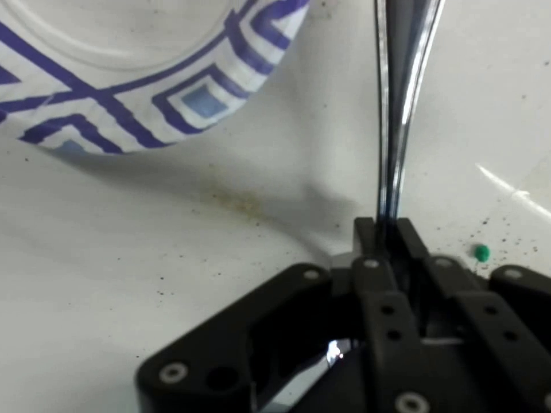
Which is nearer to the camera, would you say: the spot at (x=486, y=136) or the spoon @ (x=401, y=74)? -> The spoon @ (x=401, y=74).
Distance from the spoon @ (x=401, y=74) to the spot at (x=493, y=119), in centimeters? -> Approx. 5.2 cm.
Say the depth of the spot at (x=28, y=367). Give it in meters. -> Approx. 0.250 m.
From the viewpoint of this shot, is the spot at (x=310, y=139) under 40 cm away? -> Yes.
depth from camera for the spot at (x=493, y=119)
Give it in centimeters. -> Approx. 16.0 cm.
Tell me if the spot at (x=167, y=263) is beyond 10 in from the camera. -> No.
